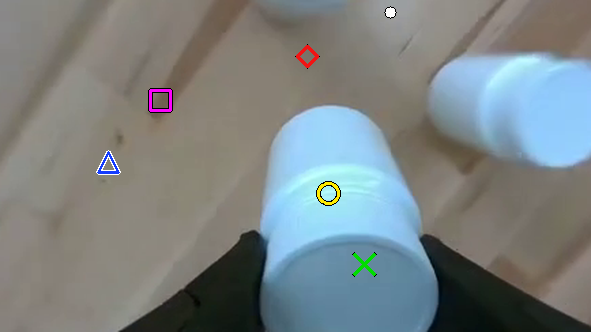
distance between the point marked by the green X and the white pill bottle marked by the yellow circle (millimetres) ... 19
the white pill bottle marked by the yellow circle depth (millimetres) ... 95
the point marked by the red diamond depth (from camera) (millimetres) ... 198
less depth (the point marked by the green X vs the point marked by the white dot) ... point marked by the green X
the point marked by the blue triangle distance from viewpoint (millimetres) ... 197
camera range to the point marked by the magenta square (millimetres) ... 195
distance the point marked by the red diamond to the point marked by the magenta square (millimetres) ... 67
